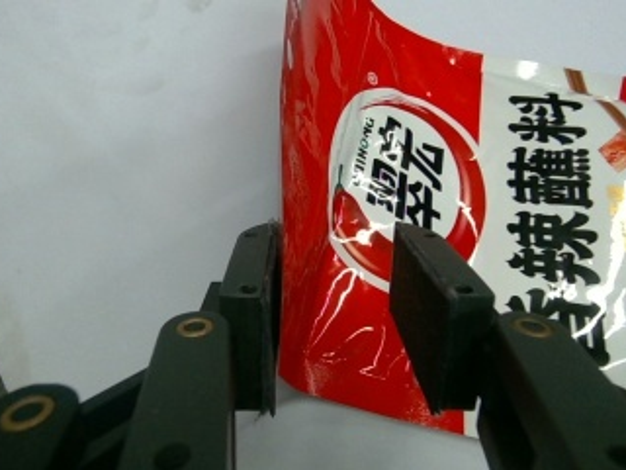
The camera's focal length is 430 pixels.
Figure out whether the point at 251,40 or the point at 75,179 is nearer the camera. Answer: The point at 75,179, it seems.
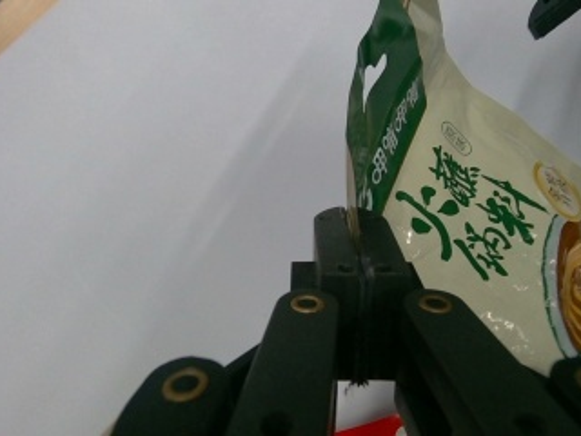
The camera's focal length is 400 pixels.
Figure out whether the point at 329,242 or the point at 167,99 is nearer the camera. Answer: The point at 329,242, it seems.
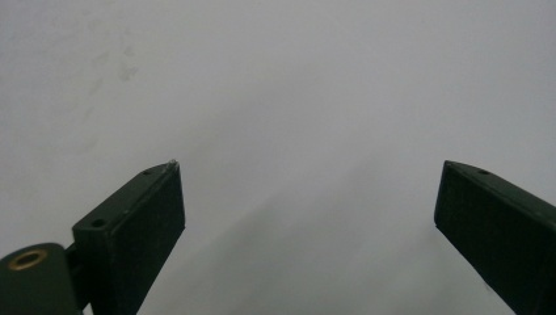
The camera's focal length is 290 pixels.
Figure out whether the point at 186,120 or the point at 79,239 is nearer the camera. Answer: The point at 79,239, it seems.
